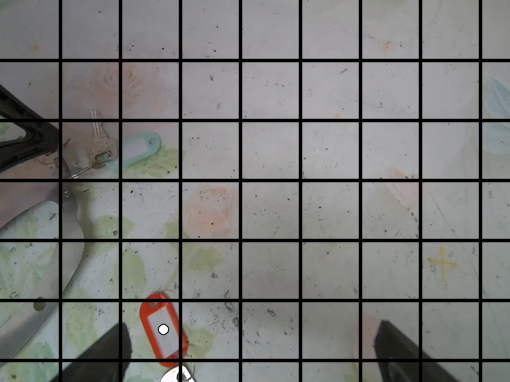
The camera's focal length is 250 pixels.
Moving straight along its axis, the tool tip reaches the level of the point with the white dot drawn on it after 2 inches.
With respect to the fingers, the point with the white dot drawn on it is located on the left.
